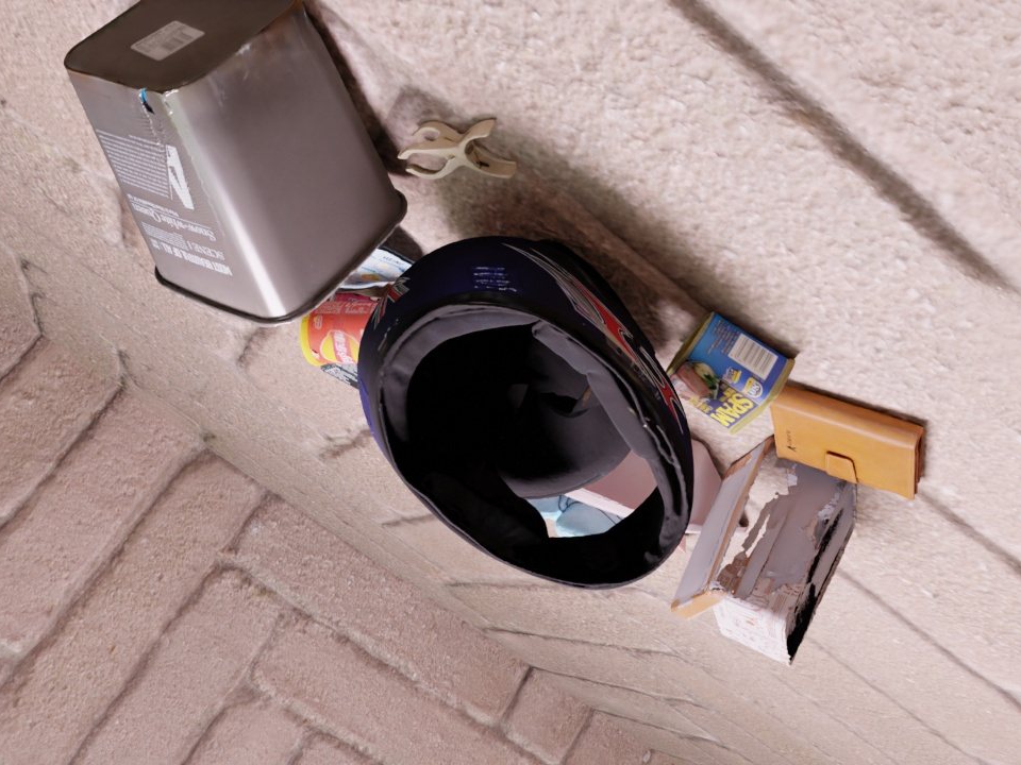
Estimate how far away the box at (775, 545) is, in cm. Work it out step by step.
Opposite edges: (807, 467), (727, 638)
True span ≈ 18.8 cm
Span in pixels = √((807 - 727)² + (638 - 467)²) = 189 px
Focal length ≈ 980 px
Distance = focal length × true span / span in pixels = 980 × 18.8 / 189 = 97.5 cm
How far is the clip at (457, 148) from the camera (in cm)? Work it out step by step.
Opposite edges: (405, 167), (517, 166)
True span ≈ 9.2 cm
Span in pixels = √((517 - 405)² + (167 - 166)²) = 112 px
Distance = focal length × true span / span in pixels = 980 × 9.2 / 112 = 80.5 cm
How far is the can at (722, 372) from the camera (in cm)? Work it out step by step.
Opposite edges: (684, 341), (773, 400)
True span ≈ 9.3 cm
Span in pixels = √((773 - 684)² + (400 - 341)²) = 107 px
Distance = focal length × true span / span in pixels = 980 × 9.3 / 107 = 85.2 cm
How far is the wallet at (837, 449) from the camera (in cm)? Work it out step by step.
Opposite edges: (771, 417), (922, 463)
True span ≈ 14.0 cm
Span in pixels = √((922 - 771)² + (463 - 417)²) = 158 px
Distance = focal length × true span / span in pixels = 980 × 14.0 / 158 = 86.8 cm
